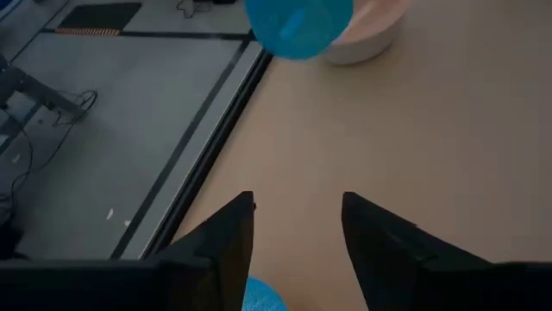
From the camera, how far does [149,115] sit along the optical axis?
196.6 centimetres

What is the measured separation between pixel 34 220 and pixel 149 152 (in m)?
0.910

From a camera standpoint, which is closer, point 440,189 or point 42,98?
point 440,189

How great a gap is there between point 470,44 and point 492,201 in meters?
0.222

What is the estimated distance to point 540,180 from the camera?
0.900 ft

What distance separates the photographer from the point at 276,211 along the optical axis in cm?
36.1

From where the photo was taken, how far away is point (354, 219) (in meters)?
0.092

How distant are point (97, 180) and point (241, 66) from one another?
1215 millimetres

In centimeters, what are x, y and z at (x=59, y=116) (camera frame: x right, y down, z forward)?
(-190.2, -36.4, 240.2)

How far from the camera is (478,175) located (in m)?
0.296

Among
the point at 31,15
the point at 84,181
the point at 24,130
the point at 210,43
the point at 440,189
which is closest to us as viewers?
the point at 440,189

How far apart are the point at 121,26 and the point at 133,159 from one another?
73.03 inches

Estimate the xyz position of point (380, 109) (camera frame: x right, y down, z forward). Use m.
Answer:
(0.139, -0.066, 0.376)

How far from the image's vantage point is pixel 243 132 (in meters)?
0.446

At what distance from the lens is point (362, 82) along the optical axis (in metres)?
0.407

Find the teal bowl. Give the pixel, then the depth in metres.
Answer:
(297,25), 0.284 metres

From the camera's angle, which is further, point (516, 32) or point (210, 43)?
point (210, 43)

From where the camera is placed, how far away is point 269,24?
11.35 inches
